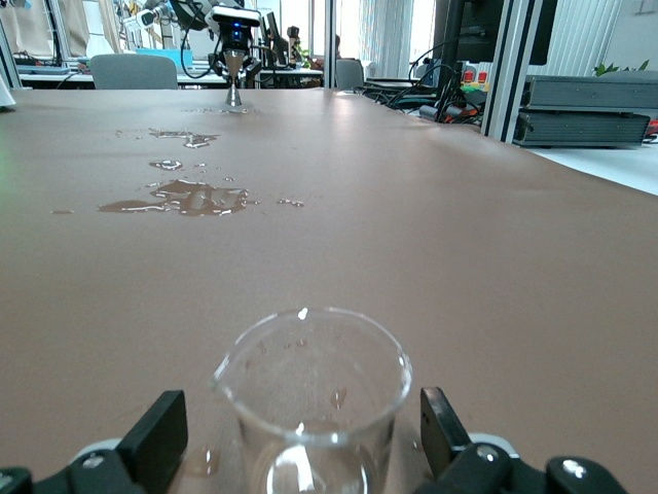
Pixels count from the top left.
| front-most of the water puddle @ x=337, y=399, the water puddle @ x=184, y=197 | The water puddle @ x=337, y=399. |
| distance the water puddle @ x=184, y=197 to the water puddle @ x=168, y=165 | 14.1 centimeters. |
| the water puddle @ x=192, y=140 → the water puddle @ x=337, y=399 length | 59.7 centimeters. |
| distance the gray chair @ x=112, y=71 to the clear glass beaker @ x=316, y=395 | 262.6 centimeters. |
